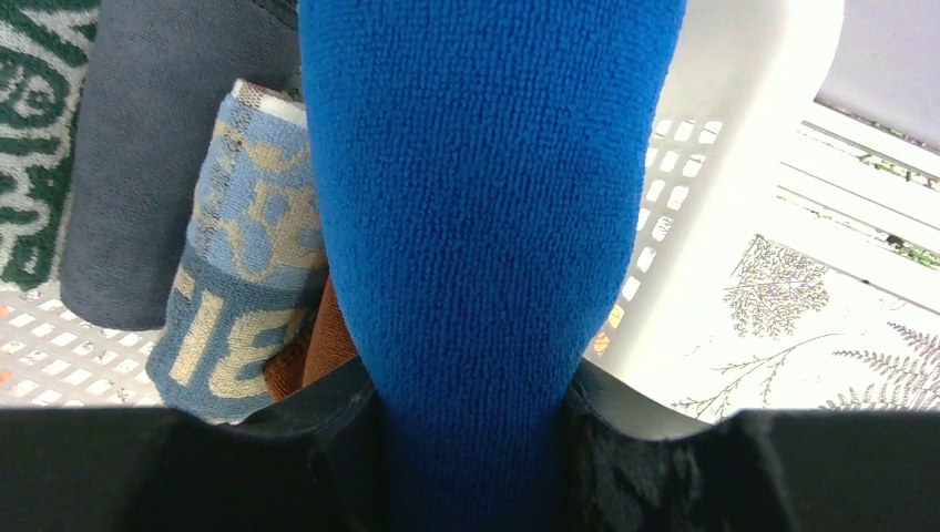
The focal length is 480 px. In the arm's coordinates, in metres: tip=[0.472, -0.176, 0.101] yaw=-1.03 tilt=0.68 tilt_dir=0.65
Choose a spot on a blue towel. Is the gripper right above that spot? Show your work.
Blue towel: at (481, 100)
Spot straight below the gripper: (471, 327)
Error right in the image ≈ 0.008 m
Error up in the image ≈ 0.058 m
Image right, in the arm's axes = (cos(yaw), sin(yaw)) = (cos(-1.03), sin(-1.03)) = (0.515, -0.857)
Image up, in the arm's axes = (-sin(yaw), cos(yaw)) = (0.857, 0.515)
Move = error right * image right + error up * image up = 0.008 * (0.515, -0.857) + 0.058 * (0.857, 0.515) = (0.054, 0.023) m
Goal = tip + move = (0.472, -0.176) + (0.054, 0.023) = (0.526, -0.153) m
Distance to move = sqrt(0.054^2 + 0.023^2) = 0.059 m
Lined up (within 0.02 m)? 0.059 >= 0.02, so no
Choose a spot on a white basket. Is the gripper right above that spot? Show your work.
White basket: at (755, 52)
Spot straight below the gripper: (471, 327)
Error right in the image ≈ 0.079 m
Error up in the image ≈ 0.081 m
Image right, in the arm's axes = (cos(yaw), sin(yaw)) = (cos(-1.03), sin(-1.03)) = (0.515, -0.857)
Image up, in the arm's axes = (-sin(yaw), cos(yaw)) = (0.857, 0.515)
Move = error right * image right + error up * image up = 0.079 * (0.515, -0.857) + 0.081 * (0.857, 0.515) = (0.110, -0.026) m
Goal = tip + move = (0.472, -0.176) + (0.110, -0.026) = (0.582, -0.202) m
Distance to move = sqrt(0.110^2 + (-0.026)^2) = 0.113 m
Lined up (within 0.02 m)? 0.113 >= 0.02, so no
